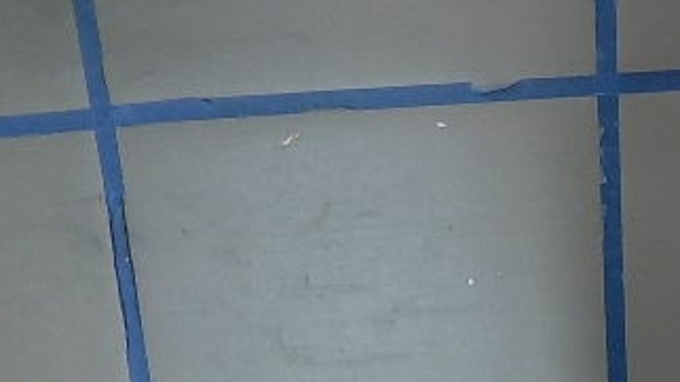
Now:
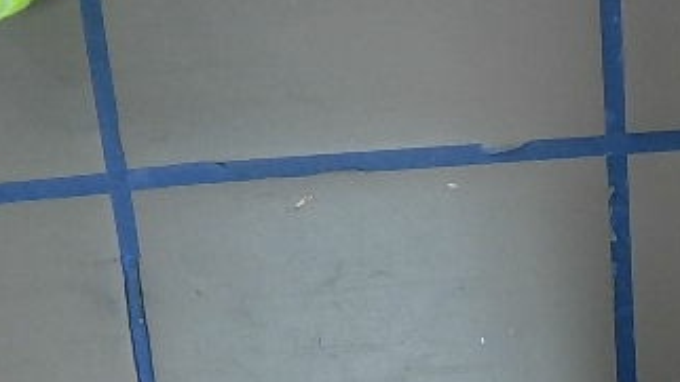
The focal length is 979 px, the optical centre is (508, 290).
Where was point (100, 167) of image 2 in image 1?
[84, 103]
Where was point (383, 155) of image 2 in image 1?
[371, 92]
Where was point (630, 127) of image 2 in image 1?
[621, 67]
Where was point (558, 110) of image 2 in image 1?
[549, 49]
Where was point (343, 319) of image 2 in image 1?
[330, 259]
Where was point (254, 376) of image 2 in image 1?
[241, 316]
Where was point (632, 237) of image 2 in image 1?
[622, 179]
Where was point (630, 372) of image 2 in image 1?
[618, 315]
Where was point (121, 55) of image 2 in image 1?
out of view
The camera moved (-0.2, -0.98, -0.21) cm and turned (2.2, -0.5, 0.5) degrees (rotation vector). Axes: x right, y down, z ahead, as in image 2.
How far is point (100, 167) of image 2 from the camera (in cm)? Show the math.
Same point in image 1: (84, 103)
Lens distortion: small
Corrected for the turn = (84, 103) rotated by (-2.2, 0.5, -0.5) degrees = (95, 146)
Parallax in y = 146 - 167 = -21 px
Pixels from centre = 146 - 290 = -144 px
Depth = (focal length × move down - pixels from centre × move ahead) / parallax = (979 × (-0.98) - (-144) × (-0.21)) / (-21) = (-959.42 - 30.24) / (-21) = -989.66 / (-21) = 47.1 cm
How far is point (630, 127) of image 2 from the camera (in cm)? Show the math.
Same point in image 1: (621, 67)
Lens distortion: small
Corrected for the turn = (621, 67) rotated by (-2.2, 0.5, -0.5) degrees = (627, 105)
Parallax in y = 105 - 127 = -22 px
Pixels from centre = 105 - 290 = -185 px
Depth = (focal length × move down - pixels from centre × move ahead) / parallax = (979 × (-0.98) - (-185) × (-0.21)) / (-22) = (-959.42 - 38.85) / (-22) = -998.27 / (-22) = 45.4 cm
